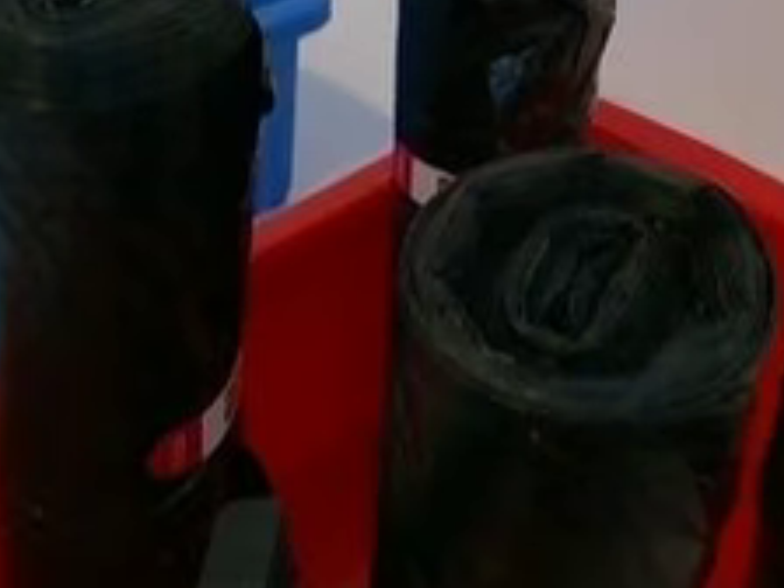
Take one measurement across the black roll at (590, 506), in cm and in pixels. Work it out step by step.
Real size ≈ 3.7 cm
Opposite edges: (384, 489), (722, 518)
Size in pixels = sqrt((722 - 384)^2 + (518 - 489)^2) = 339 px
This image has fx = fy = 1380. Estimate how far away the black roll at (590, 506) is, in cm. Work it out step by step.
Depth = focal length * real size / size in pixels = 1380 * 3.7 / 339 = 15.1 cm
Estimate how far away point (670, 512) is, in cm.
14.1
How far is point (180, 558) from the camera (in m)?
0.23
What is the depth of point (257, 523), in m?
0.16
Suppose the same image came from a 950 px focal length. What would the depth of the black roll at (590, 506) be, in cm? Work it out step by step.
Depth = focal length * real size / size in pixels = 950 * 3.7 / 339 = 10.4 cm
